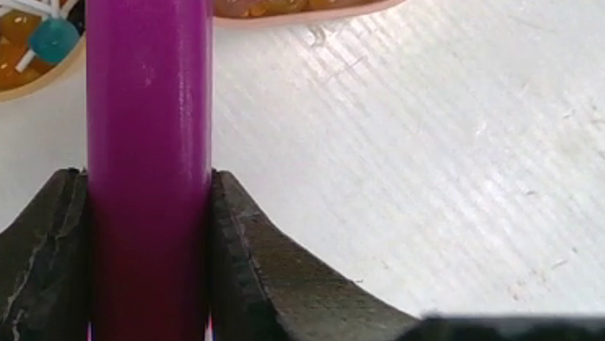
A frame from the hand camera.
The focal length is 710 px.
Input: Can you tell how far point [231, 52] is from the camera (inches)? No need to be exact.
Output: 9 in
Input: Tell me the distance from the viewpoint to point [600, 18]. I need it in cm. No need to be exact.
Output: 24 cm
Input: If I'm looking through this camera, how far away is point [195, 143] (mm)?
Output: 124 mm
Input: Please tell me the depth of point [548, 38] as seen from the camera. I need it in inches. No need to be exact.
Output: 10 in
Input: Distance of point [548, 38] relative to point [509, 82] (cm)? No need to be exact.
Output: 2 cm
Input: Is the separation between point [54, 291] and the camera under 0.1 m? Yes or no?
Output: yes
